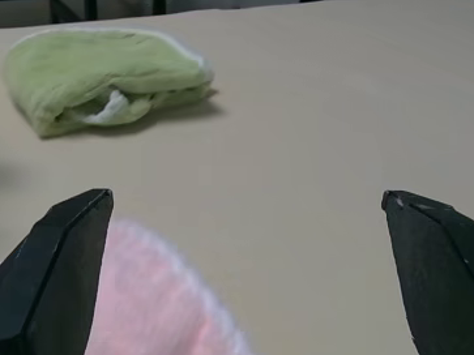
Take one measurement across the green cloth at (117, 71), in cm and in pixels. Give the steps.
True size: about 16.4 cm
Endpoints: (9, 91), (200, 56)
Size in the image = sqrt((200 - 9)^2 + (91 - 56)^2) = 194 px
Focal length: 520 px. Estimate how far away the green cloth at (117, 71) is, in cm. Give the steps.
Depth = focal length * true size / size in the image = 520 * 16.4 / 194 = 44.0 cm
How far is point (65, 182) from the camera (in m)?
0.35
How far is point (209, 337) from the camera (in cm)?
17.3
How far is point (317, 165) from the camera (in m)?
0.39
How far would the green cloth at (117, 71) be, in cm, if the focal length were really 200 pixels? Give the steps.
Depth = focal length * true size / size in the image = 200 * 16.4 / 194 = 16.9 cm
